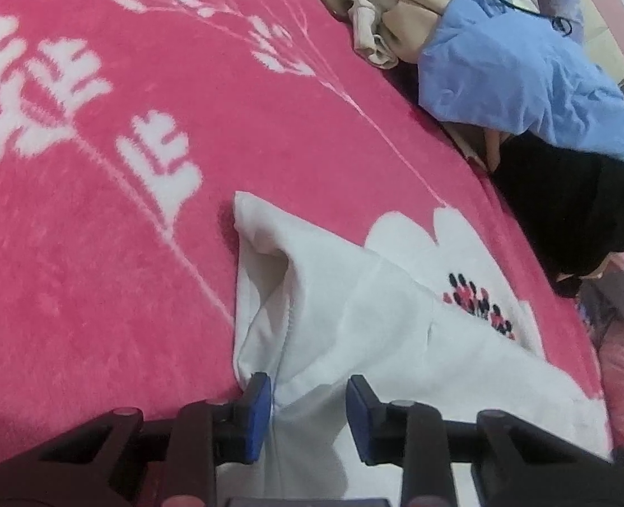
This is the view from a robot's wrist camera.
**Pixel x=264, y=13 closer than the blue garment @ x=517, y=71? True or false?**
true

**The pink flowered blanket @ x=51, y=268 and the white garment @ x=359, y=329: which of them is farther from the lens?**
the white garment

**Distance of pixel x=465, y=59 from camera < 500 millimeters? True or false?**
true

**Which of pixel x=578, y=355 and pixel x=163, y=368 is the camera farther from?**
pixel x=578, y=355

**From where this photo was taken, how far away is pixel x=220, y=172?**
177 millimeters

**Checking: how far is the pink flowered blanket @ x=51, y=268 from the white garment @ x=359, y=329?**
115 millimeters

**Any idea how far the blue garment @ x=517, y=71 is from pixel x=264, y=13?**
225 millimeters

